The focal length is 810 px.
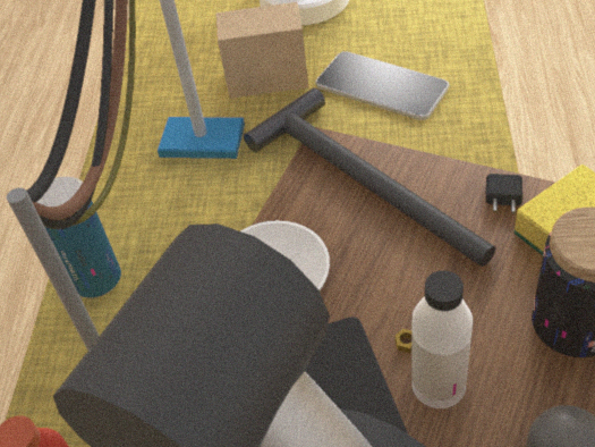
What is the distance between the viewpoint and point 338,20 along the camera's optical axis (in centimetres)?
112.5

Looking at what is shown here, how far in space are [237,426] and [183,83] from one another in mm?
610

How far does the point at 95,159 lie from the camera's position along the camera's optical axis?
0.668m

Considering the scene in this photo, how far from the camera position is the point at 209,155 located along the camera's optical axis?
0.964 m

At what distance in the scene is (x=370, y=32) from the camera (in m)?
1.101

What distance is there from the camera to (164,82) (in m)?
1.073

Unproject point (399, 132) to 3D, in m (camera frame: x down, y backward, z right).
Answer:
(-0.110, -0.967, 0.122)

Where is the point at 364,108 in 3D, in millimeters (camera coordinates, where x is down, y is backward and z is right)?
(-143, -1001, 83)

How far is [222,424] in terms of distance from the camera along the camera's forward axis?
0.360 m

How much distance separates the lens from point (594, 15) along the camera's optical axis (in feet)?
7.557

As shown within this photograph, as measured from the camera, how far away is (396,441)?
47.5 centimetres

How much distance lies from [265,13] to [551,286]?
50.5 cm

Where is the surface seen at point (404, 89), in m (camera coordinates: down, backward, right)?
(-0.168, -1.005, 0.133)

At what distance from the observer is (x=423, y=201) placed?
85.8 cm
